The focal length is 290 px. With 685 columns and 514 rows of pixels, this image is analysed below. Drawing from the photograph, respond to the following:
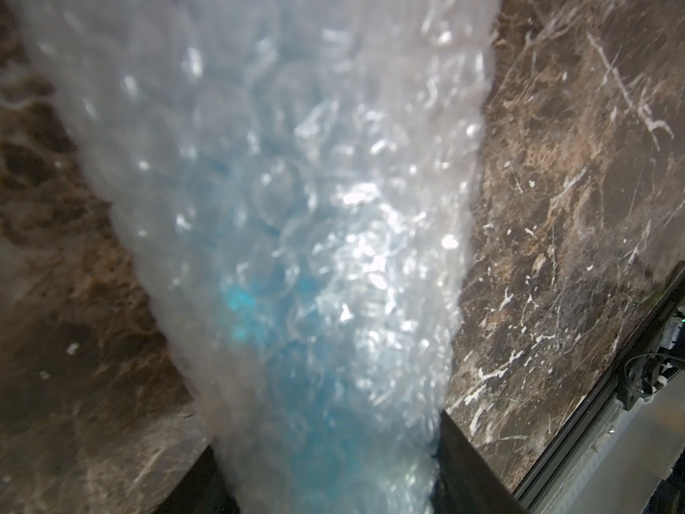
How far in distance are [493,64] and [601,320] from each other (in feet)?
0.83

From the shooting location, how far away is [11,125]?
66mm

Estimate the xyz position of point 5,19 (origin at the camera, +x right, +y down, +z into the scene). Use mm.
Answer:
(-75, -50, 63)

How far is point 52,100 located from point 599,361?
1.352 feet

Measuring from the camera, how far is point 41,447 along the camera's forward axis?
8.3 centimetres

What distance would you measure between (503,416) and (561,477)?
162 millimetres

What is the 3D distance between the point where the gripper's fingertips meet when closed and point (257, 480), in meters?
0.04

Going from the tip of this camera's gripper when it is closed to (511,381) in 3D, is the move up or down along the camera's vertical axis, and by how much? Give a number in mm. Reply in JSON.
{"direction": "down", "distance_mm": 34}

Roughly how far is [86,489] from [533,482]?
0.34m

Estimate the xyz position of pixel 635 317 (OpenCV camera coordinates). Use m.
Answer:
(0.310, 0.060, 0.310)

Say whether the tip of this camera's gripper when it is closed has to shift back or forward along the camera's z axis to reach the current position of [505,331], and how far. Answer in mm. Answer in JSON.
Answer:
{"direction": "forward", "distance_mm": 96}

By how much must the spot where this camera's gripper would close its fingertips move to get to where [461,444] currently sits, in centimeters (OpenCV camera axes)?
(3.2, -0.5, -2.0)

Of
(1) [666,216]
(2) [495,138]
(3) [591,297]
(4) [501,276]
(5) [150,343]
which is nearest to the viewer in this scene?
(5) [150,343]

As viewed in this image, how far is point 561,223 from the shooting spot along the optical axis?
0.644ft

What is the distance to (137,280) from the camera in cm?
8.5

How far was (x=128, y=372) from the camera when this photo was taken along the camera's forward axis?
0.293 ft

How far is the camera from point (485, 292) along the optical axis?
0.17 meters

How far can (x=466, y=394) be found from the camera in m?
0.18

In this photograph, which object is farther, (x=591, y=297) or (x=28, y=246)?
(x=591, y=297)

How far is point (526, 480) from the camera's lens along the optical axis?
264mm

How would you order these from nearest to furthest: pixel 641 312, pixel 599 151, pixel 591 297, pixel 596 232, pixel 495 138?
1. pixel 495 138
2. pixel 599 151
3. pixel 596 232
4. pixel 591 297
5. pixel 641 312

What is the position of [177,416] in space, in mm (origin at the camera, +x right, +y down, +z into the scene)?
(-58, 52, 99)

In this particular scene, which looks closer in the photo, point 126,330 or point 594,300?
point 126,330

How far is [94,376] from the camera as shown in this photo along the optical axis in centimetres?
8.5

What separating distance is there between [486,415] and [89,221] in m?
0.24

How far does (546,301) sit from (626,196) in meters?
0.12

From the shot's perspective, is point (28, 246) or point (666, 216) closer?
point (28, 246)
